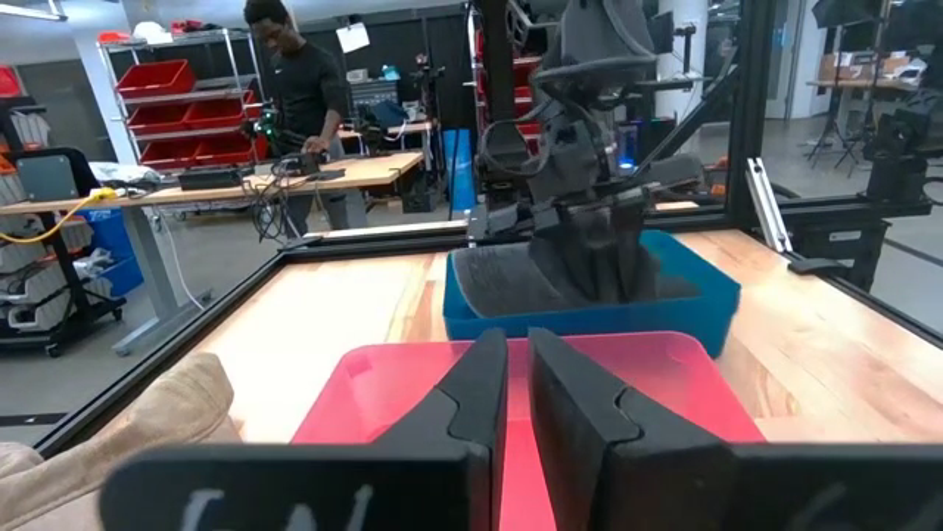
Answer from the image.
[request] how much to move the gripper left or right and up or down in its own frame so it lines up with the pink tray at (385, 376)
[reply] Left: 7.9cm / down: 14.2cm
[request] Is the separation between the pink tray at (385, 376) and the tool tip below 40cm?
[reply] Yes
